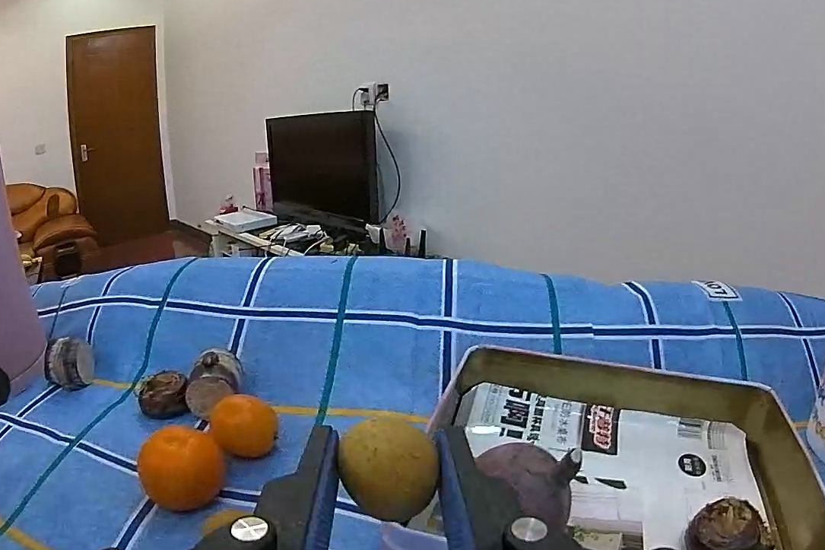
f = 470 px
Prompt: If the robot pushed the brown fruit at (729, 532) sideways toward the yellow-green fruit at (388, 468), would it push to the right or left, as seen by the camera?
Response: left

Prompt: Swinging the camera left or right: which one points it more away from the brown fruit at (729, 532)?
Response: left

